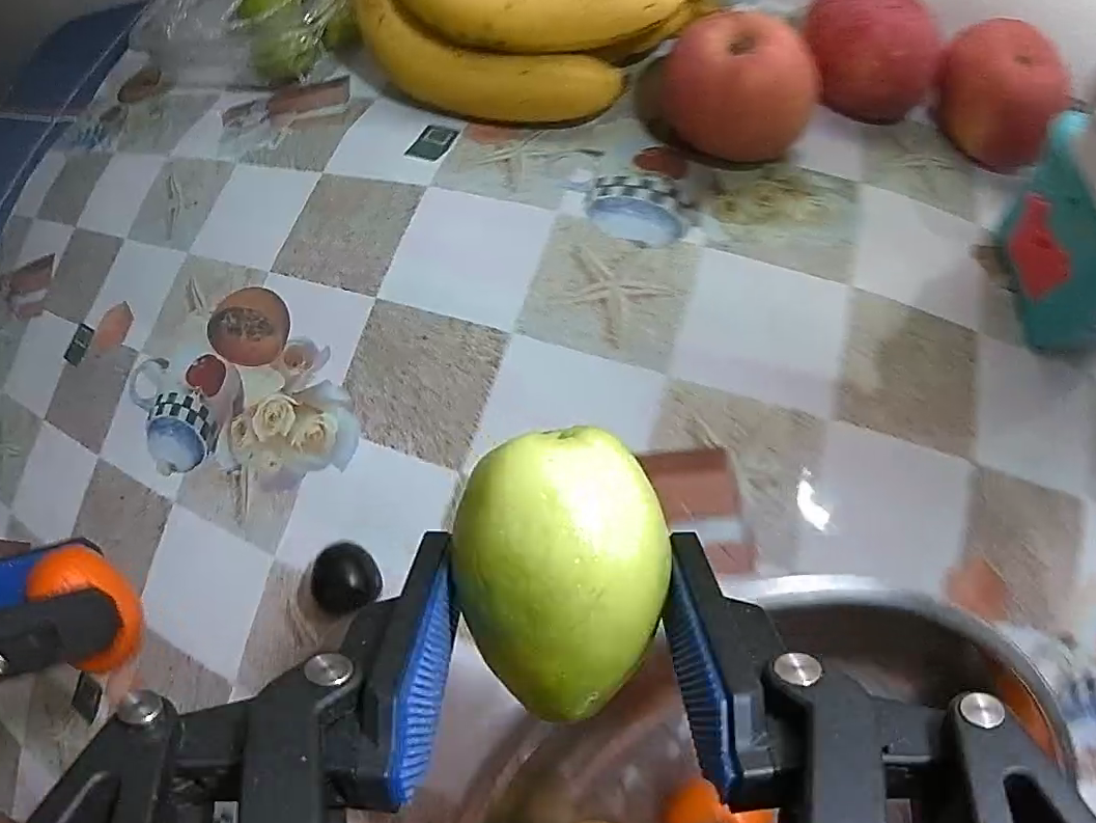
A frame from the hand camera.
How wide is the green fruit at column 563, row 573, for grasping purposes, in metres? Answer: Roughly 0.039 metres.
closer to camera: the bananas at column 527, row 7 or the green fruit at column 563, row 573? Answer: The green fruit is closest.
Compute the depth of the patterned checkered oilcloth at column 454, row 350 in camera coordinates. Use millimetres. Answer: Maybe 267 millimetres.
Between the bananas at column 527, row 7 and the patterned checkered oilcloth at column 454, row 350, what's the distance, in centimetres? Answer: Somewhere around 16.2 centimetres.
